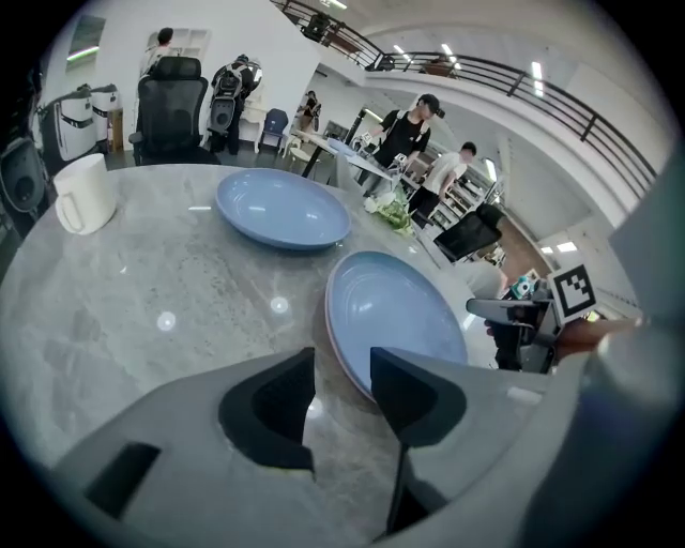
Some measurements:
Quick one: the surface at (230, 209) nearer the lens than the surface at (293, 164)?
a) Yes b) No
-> a
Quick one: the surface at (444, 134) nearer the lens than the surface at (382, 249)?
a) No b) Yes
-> a
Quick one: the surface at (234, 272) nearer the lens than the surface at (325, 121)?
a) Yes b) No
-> a
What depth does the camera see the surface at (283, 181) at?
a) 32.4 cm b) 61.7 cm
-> a
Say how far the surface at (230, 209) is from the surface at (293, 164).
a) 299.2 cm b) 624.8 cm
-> a
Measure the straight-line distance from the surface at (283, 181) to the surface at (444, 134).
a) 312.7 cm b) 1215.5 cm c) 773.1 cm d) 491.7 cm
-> d
